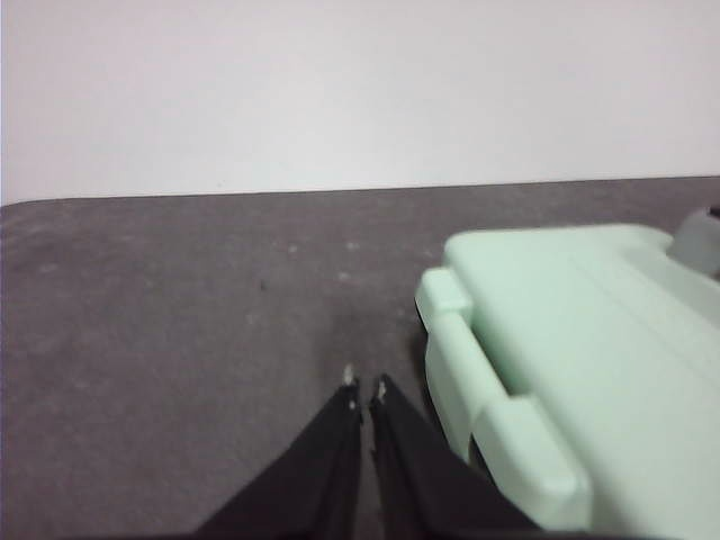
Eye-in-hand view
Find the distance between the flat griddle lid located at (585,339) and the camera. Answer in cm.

About 24.1 cm.

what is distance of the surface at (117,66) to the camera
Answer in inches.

That's 24.2 in.

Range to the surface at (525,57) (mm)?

Approximately 681 mm.

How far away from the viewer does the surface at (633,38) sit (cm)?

About 69.0 cm from the camera.

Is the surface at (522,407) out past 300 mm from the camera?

nope

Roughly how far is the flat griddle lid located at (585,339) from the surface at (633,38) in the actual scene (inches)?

Somewhere around 24.5 in.

